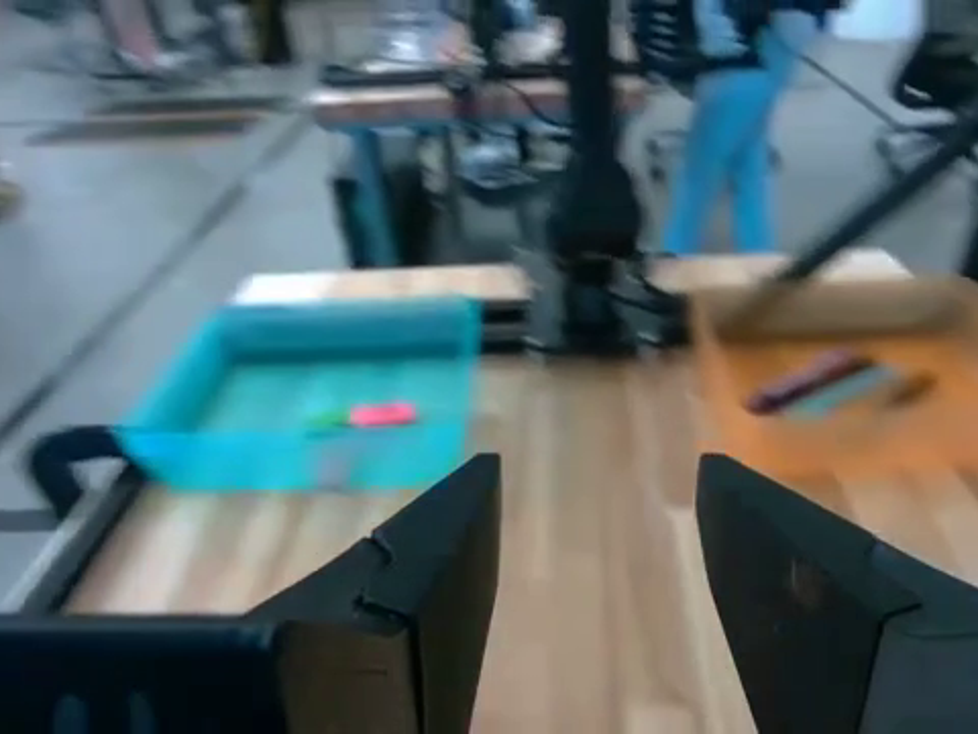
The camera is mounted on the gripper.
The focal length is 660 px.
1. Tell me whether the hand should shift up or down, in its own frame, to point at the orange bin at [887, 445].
down
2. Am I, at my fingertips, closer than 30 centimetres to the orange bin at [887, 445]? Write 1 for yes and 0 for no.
0
